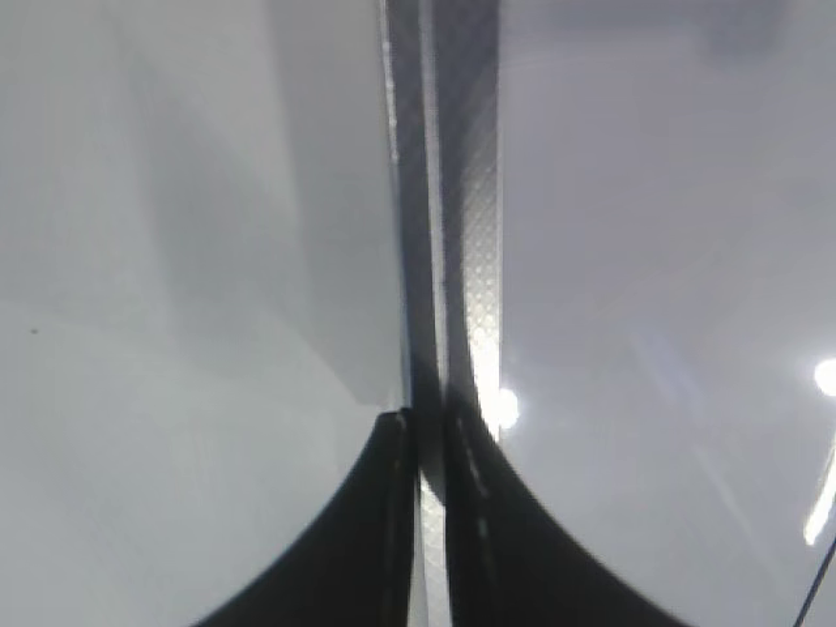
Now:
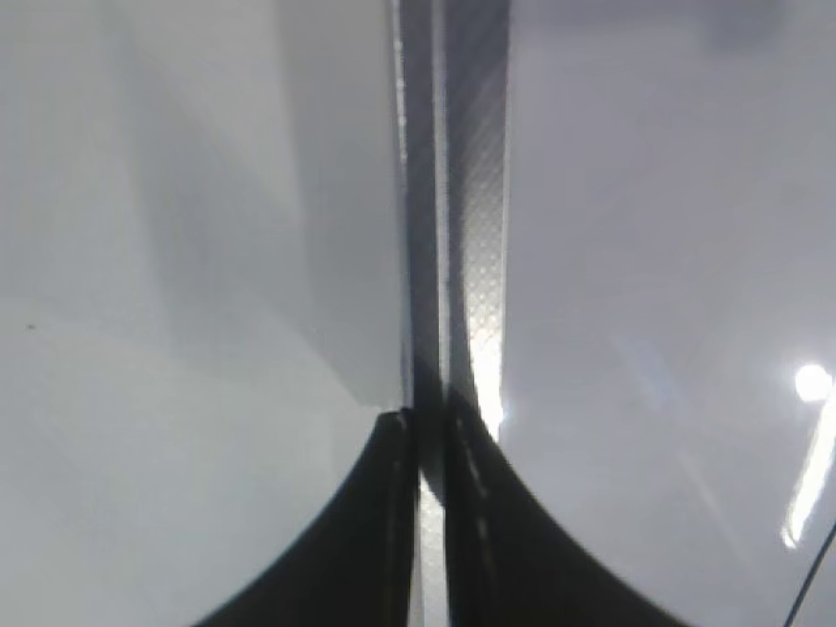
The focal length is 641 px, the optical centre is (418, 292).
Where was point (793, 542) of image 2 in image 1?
[812, 541]
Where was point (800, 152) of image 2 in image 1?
[815, 145]
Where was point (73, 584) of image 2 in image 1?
[87, 581]
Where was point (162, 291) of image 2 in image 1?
[171, 291]
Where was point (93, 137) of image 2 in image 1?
[101, 138]
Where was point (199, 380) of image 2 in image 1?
[209, 379]
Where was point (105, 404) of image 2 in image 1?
[116, 403]
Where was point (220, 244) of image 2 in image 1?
[228, 244]
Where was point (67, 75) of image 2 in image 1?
[74, 76]
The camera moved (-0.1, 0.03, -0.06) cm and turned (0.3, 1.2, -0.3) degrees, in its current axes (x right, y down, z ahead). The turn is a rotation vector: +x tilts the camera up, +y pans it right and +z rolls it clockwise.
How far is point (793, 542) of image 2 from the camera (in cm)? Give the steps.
Match in image 1: (812, 541)
Lens distortion: small
Corrected for the turn = (812, 541) rotated by (-0.3, -1.2, 0.3) degrees = (793, 544)
Shift in y = 544 - 542 = 2 px, too small to triangulate
Depth by eye ≈ 15.5 cm
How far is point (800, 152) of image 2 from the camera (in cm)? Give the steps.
Match in image 1: (815, 145)
Lens distortion: small
Corrected for the turn = (815, 145) rotated by (-0.3, -1.2, 0.3) degrees = (797, 152)
Shift in x = 797 - 800 = -3 px, too small to triangulate
Depth by eye ≈ 11.1 cm
